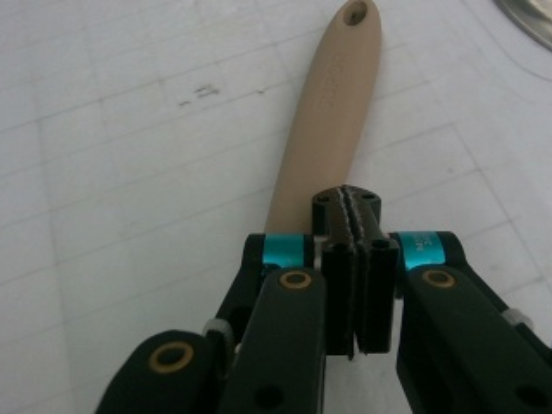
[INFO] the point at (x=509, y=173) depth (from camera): 4.8 inches
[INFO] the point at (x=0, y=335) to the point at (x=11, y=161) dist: 2.5 inches
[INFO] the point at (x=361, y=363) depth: 4.1 inches
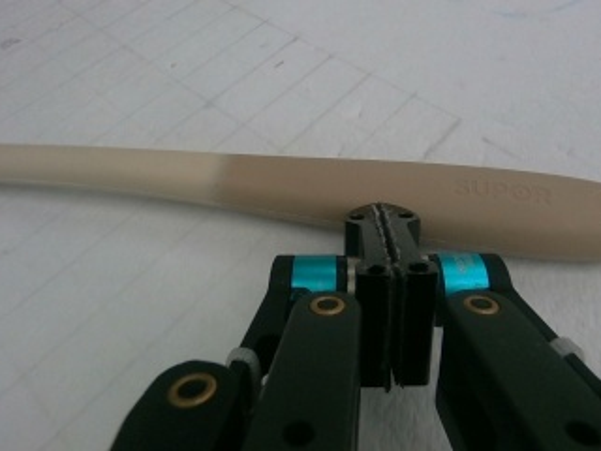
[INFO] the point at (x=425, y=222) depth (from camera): 3.6 inches
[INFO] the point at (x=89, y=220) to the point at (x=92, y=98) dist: 2.3 inches
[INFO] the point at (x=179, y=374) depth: 2.3 inches
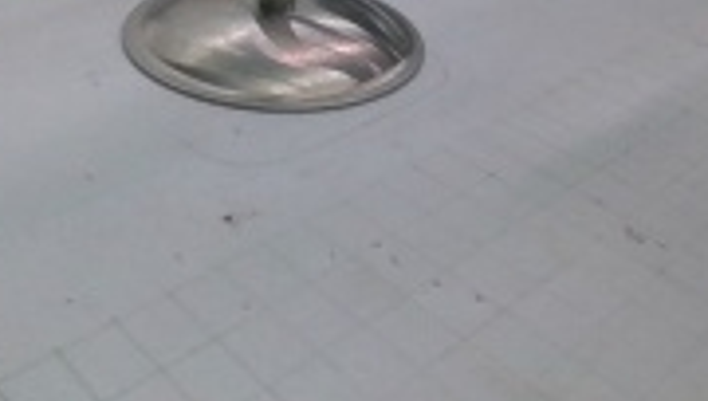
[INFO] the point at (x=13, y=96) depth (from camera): 13.7 inches
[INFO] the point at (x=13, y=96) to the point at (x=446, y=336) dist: 8.2 inches
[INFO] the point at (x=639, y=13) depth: 19.9 inches
